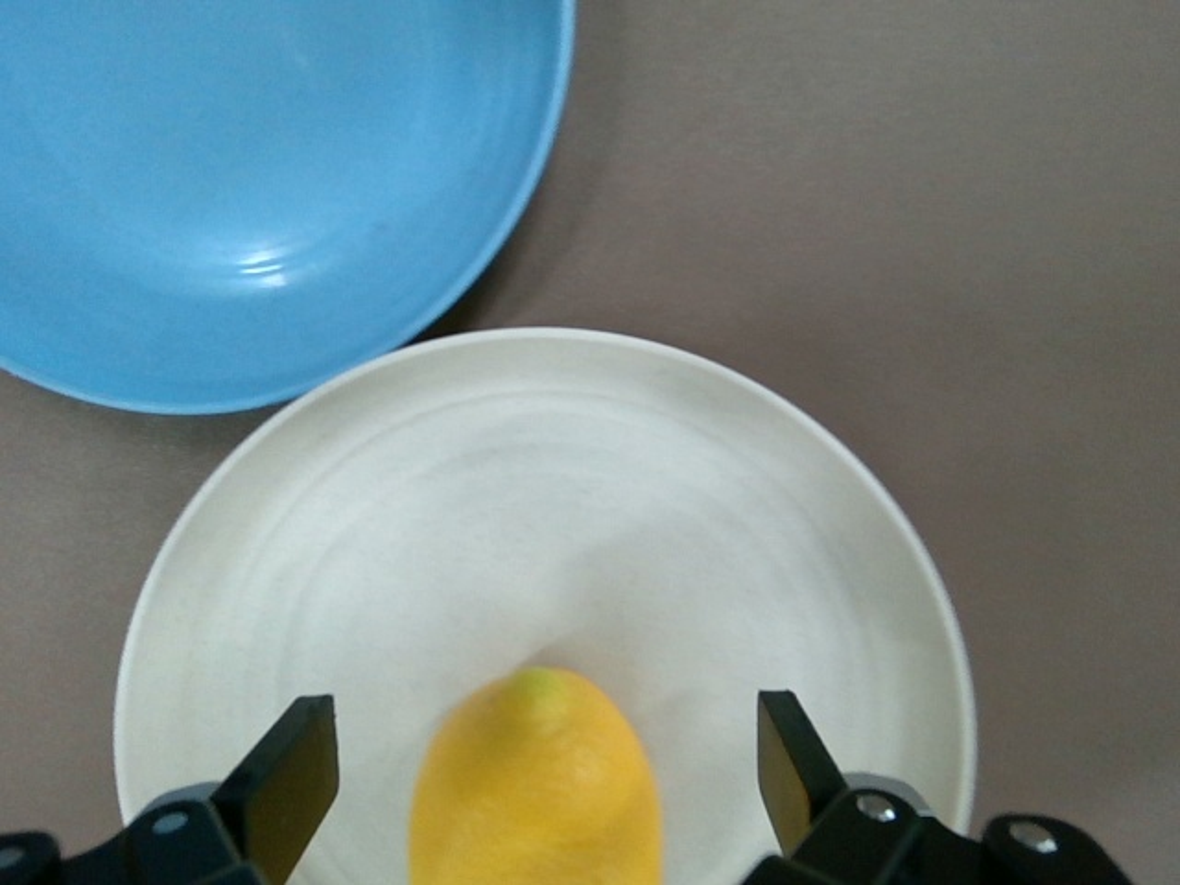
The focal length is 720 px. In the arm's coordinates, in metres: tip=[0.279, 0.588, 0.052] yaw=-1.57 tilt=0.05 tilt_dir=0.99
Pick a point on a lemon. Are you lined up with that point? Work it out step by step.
Lemon: at (539, 780)
Where the gripper would land: (561, 640)
Offset right in the picture ~ -0.004 m
Offset up in the picture ~ -0.022 m
Picture right, in the arm's axes = (cos(yaw), sin(yaw)) = (cos(-1.57), sin(-1.57)) = (0.001, -1.000)
Picture up, in the arm's axes = (-sin(yaw), cos(yaw)) = (1.000, 0.001)
Move = offset right * picture right + offset up * picture up = -0.004 * (0.001, -1.000) + (-0.022) * (1.000, 0.001) = (-0.022, 0.004) m
Target = tip + move = (0.279, 0.588) + (-0.022, 0.004) = (0.257, 0.592) m
Distance to move = sqrt((-0.022)**2 + 0.004**2) = 0.022 m
Lined up (within 0.02 m)? 0.022 >= 0.02, so no
